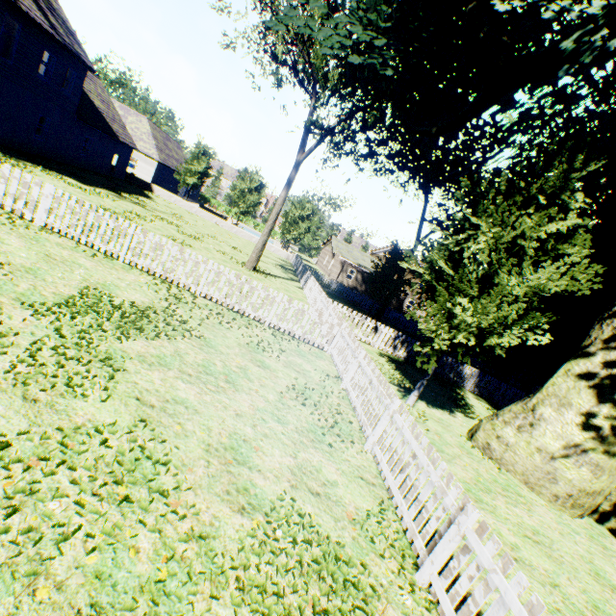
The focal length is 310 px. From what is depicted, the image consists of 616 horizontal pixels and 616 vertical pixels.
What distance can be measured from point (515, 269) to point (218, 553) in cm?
846

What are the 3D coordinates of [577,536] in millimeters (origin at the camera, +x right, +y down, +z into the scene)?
(6509, 5511, 7426)

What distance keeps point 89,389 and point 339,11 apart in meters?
16.9

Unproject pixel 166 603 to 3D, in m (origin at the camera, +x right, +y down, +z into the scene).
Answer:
(-1.22, 2.55, 2.65)

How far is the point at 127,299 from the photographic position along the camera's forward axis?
24.8 feet

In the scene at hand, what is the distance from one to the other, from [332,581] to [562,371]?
30.7 feet

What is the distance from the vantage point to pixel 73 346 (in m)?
5.02

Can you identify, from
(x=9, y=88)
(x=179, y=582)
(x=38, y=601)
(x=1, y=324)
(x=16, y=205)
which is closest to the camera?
(x=38, y=601)

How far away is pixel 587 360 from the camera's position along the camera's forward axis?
29.0ft

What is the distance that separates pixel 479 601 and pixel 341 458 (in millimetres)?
2728

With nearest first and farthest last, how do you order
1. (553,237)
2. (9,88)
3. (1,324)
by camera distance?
(1,324) < (553,237) < (9,88)

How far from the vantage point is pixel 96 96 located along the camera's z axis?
27688mm

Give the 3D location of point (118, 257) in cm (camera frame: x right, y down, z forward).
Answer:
(-601, -161, 979)

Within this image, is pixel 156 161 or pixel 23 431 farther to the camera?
pixel 156 161

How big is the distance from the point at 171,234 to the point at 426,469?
17692mm

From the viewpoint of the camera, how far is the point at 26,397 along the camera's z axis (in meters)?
3.82

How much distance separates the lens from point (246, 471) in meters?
4.41

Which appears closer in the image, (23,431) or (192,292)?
(23,431)

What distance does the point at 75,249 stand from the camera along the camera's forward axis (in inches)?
351

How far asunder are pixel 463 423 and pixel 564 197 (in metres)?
7.92

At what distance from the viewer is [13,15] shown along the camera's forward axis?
15727 mm

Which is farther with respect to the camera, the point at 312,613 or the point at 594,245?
the point at 594,245

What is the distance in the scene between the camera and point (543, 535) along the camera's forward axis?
264 inches
